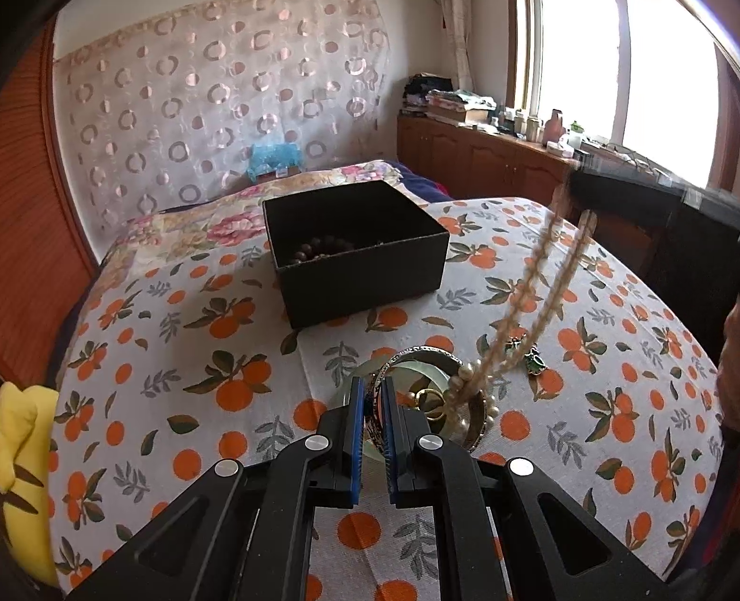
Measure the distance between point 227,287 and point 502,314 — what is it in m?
0.247

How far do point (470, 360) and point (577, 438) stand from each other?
96 millimetres

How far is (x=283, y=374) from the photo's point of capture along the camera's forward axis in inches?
7.19

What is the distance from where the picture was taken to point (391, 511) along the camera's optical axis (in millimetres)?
119

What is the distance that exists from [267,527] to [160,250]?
1173mm

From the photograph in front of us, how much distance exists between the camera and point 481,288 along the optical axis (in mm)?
248

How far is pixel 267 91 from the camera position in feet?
4.832

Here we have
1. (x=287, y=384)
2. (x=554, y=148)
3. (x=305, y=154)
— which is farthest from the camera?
(x=305, y=154)

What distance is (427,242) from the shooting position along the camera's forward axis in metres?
0.204

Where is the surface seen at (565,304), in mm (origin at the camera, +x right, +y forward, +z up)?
(186, 232, -2)

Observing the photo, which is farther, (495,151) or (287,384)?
(495,151)

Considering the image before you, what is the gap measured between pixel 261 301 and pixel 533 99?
7.093ft

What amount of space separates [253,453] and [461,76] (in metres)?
2.310

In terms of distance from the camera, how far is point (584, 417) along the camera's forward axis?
0.148 meters

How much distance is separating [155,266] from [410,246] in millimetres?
969

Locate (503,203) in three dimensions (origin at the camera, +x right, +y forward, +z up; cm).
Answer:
(20.5, 40.0, 15.2)

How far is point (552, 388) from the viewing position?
16.8cm

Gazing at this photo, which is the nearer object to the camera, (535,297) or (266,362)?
(266,362)

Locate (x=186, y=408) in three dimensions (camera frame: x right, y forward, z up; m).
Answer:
(-0.124, 0.159, -0.071)

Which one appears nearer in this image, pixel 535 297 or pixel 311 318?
pixel 311 318

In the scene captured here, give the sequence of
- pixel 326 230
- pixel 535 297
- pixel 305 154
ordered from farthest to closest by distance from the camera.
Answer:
1. pixel 305 154
2. pixel 326 230
3. pixel 535 297

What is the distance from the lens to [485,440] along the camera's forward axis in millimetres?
146

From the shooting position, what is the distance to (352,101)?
1.723 meters
